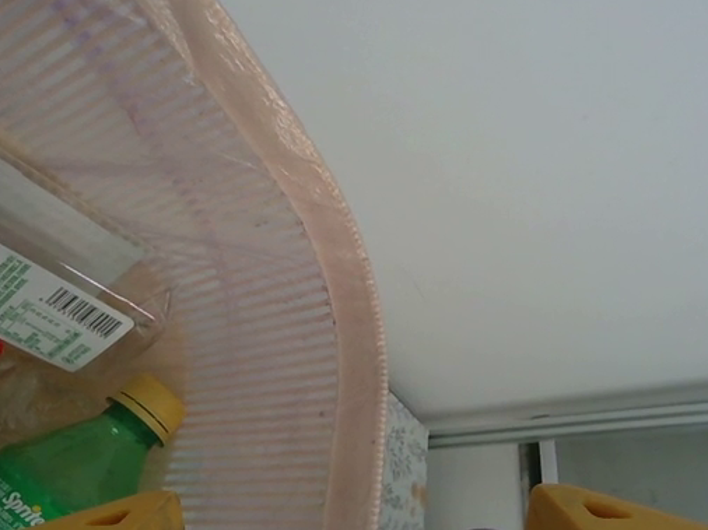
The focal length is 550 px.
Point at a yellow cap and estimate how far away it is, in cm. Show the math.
Location: (143, 396)
Edges: (127, 383), (178, 426)
Size in the image = √((178 − 127)² + (426 − 383)²) = 67 px
Physical size ≈ 2.9 cm
Distance from the camera = focal length × physical size / size in the image = 550 × 2.9 / 67 = 23.8 cm
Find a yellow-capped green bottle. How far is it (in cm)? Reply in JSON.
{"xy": [84, 466], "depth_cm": 21.4}
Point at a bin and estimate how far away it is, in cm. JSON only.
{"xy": [118, 84], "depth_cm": 18.4}
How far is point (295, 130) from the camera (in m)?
0.201
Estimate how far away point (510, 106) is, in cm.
53.5
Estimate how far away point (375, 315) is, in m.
0.229
